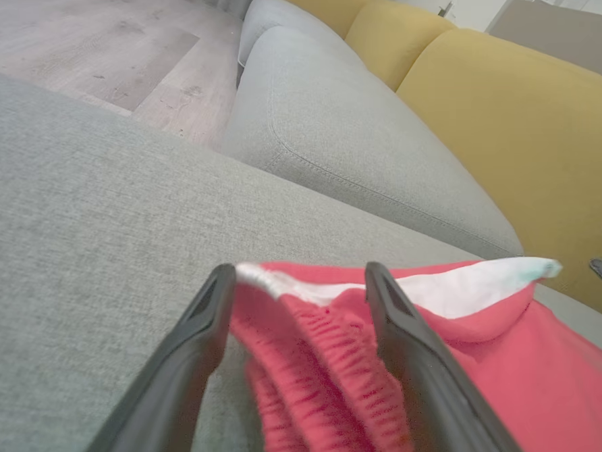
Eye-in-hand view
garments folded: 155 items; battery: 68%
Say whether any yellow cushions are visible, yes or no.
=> Yes, yellow cushions are visible.
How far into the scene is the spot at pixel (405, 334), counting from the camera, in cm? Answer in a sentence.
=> The depth is 7.8 centimeters.
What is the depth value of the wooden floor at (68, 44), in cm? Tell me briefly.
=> 111.5 centimeters, roughly.
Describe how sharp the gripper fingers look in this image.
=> Blurry and out of focus
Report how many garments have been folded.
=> 155 items have been folded.
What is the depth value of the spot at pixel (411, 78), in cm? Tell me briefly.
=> 138.0 centimeters.
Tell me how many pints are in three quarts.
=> There are six pints in three quarts.
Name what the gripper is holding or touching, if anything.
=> Red and white fabric
